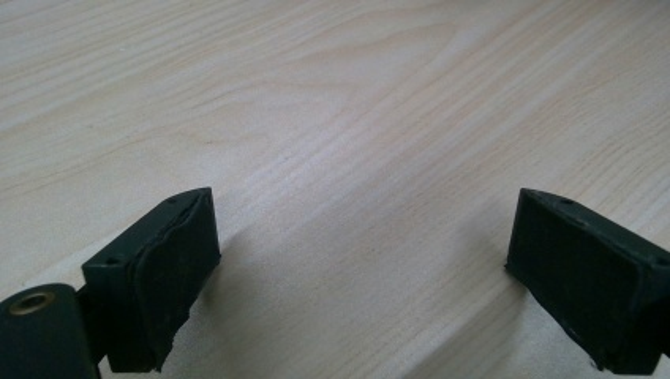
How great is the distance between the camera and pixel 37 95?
0.423ft

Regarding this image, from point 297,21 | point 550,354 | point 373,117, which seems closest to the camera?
point 550,354

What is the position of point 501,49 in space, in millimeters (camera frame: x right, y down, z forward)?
(68, -57, 139)

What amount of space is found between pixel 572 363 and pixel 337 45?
13.1 centimetres

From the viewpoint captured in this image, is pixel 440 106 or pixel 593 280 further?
pixel 440 106

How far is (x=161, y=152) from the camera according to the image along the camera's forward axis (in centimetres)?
11.7

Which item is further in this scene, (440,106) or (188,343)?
(440,106)

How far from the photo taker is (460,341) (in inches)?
3.50

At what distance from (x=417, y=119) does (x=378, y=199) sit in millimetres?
36

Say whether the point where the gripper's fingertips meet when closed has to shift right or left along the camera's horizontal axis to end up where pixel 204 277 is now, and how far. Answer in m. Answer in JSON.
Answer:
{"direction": "left", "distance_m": 0.041}

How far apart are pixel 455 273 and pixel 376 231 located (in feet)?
0.083

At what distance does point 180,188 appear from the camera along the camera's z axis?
0.361ft

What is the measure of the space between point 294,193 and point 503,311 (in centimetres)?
6.9

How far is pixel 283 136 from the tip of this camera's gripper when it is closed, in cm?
3.8

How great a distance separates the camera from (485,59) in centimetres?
13.7

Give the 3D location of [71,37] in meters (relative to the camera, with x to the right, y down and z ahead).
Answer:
(-0.111, -0.065, 0.144)

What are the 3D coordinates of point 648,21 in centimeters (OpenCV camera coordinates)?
(13.5, -7.2, 14.7)

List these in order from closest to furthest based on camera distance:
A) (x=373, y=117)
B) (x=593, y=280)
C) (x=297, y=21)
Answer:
(x=593, y=280), (x=373, y=117), (x=297, y=21)

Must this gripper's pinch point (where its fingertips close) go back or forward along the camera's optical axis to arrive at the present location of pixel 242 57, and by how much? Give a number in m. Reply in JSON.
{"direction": "forward", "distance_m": 0.024}

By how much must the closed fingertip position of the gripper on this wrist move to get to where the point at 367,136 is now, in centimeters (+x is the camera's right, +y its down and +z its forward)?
(0.2, -2.6, 0.6)

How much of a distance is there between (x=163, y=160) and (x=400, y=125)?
82mm

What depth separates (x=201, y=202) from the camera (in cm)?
8.1

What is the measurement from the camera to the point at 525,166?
114 millimetres

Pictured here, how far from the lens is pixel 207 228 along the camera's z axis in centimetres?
8.3

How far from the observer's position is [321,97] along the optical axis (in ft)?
0.419

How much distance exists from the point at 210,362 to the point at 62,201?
7.2 centimetres

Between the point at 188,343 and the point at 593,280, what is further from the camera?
the point at 188,343
